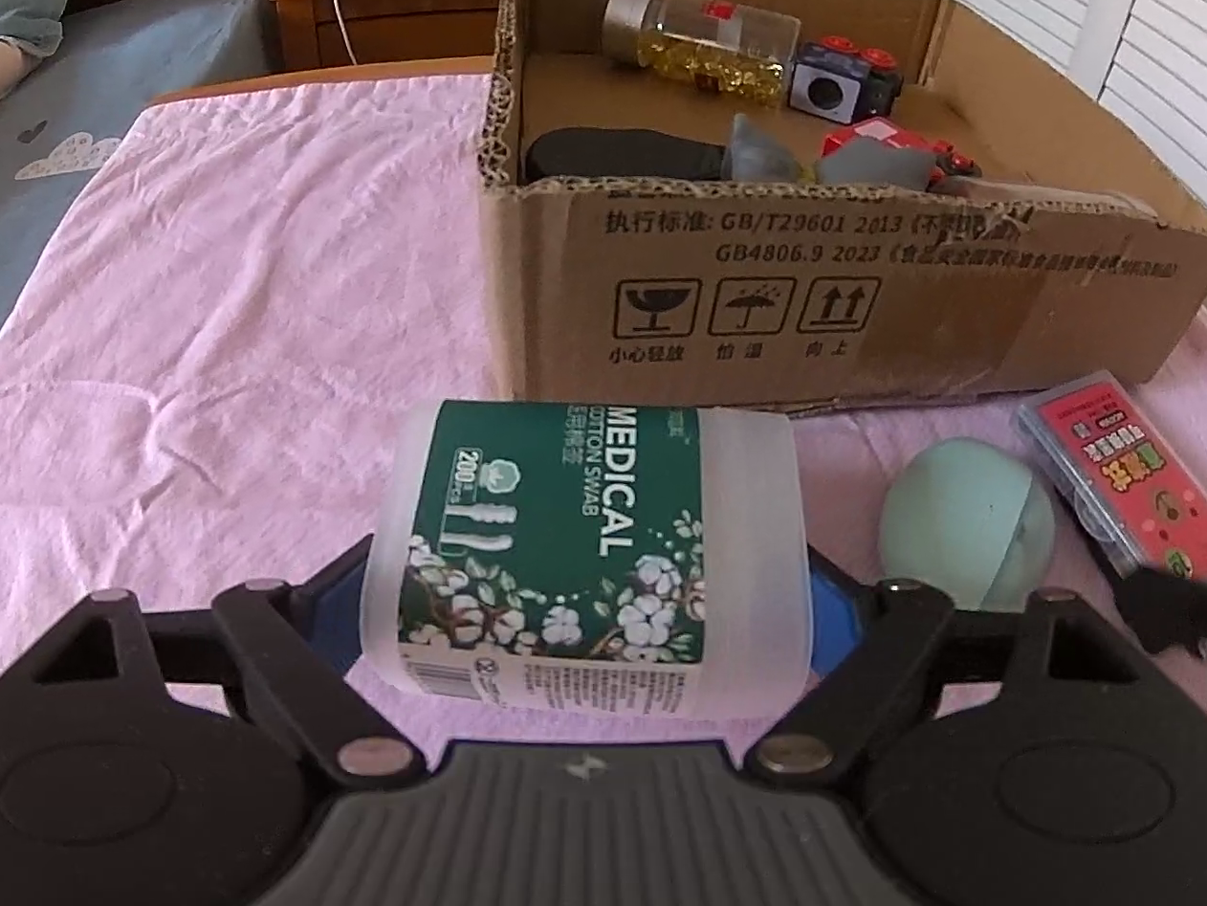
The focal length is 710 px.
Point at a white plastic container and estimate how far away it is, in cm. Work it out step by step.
Location: (563, 557)
Endpoints: (370, 552), (807, 567)
Apparent span = √((807 − 370)² + (567 − 552)²) = 437 px
True span ≈ 7.8 cm
Depth = focal length × true span / apparent span = 710 × 7.8 / 437 = 12.7 cm
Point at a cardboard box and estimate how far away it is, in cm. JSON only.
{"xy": [627, 290], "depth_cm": 16.2}
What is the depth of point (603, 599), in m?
0.12
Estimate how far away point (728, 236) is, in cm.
15.2
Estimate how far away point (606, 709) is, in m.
0.12
